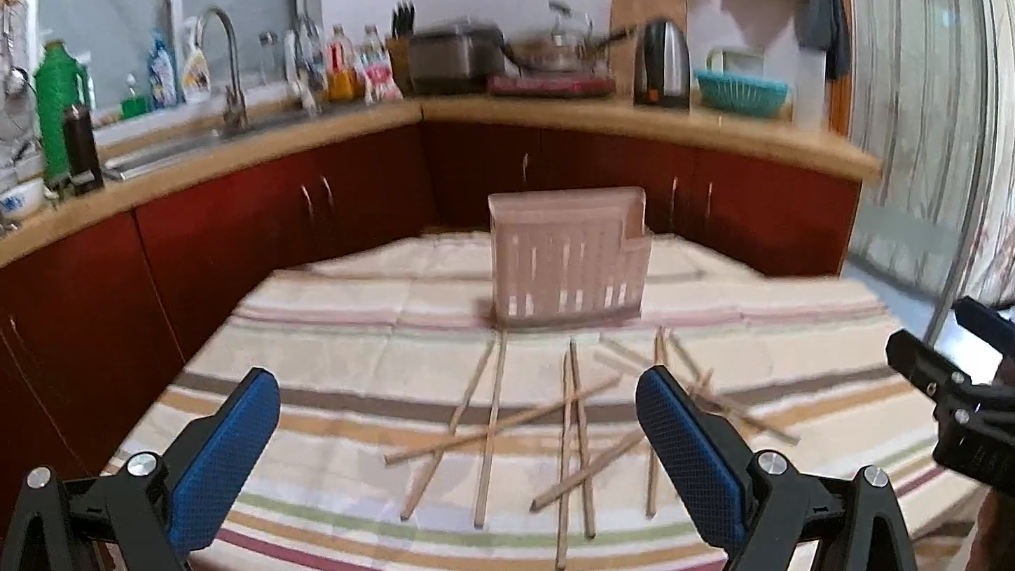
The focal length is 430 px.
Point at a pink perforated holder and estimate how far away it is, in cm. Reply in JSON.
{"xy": [570, 252], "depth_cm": 44.8}
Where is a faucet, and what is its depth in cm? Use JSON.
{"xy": [235, 116], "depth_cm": 110.6}
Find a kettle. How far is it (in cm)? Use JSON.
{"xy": [663, 50], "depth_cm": 84.5}
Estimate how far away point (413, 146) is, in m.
1.154
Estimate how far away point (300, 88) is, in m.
1.309
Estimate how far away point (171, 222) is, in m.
0.661
